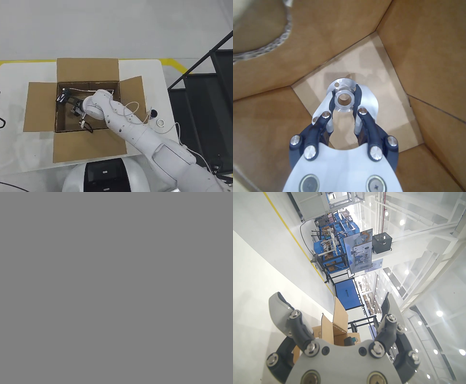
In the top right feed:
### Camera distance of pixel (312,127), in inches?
~2.9 in

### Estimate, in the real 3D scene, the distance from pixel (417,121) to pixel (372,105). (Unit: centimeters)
~18.1 cm

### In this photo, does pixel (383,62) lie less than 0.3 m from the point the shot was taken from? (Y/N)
Y

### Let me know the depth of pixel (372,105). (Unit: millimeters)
~95 mm

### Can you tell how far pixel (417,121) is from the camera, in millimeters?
~194 mm

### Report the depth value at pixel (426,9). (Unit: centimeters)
~6.3 cm

